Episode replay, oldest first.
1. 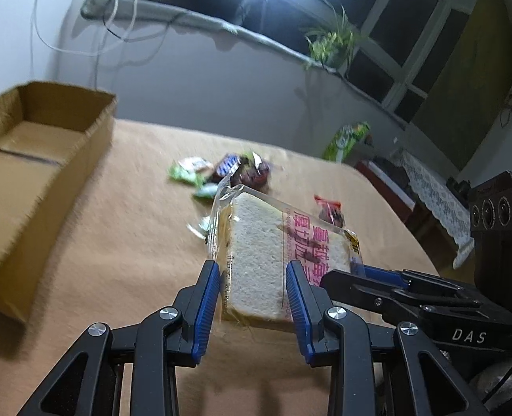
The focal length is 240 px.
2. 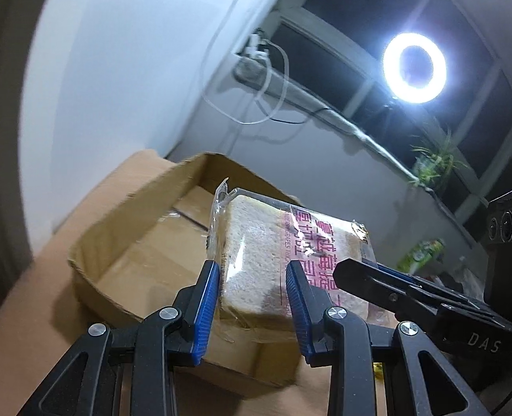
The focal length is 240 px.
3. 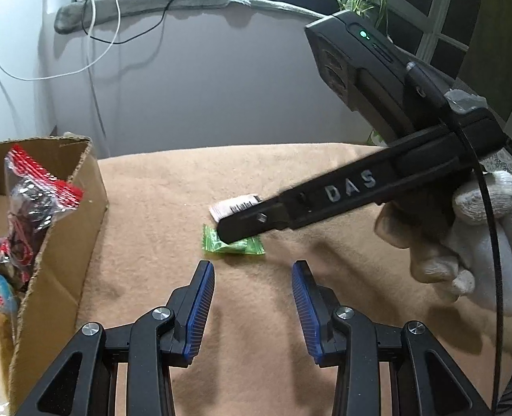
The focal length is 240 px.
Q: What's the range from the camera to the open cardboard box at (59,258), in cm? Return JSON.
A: {"estimate_cm": 9.8}
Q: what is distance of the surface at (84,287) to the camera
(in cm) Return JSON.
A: {"estimate_cm": 13.0}
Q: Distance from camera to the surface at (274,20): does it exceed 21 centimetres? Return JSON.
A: {"estimate": true}
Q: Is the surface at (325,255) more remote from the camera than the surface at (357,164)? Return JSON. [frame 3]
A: {"estimate": true}
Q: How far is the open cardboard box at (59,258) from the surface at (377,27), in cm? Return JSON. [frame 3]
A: {"estimate_cm": 87.0}
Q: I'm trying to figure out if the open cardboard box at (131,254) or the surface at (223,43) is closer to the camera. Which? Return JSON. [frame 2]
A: {"estimate": "open cardboard box at (131,254)"}
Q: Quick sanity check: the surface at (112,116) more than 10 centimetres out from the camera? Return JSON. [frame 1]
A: {"estimate": true}
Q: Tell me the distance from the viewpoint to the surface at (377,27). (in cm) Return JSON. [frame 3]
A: {"estimate_cm": 52.9}
